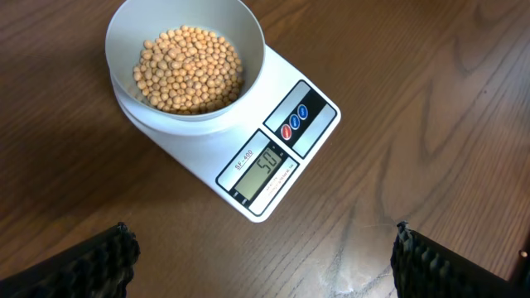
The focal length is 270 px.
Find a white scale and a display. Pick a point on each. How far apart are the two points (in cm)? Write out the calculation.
White scale: at (249, 157), depth ≈ 26.1 cm
Display: at (262, 169), depth ≈ 26.3 cm
Difference in the image plane ≈ 1.6 cm
Depth difference = 26.3 − 26.1 = 0.2 cm
Distance = √(difference in the image plane² + depth difference²) = √(1.6² + 0.2²) = 1.6 cm
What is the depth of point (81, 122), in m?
0.261
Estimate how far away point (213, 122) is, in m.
0.234
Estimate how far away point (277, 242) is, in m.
0.266
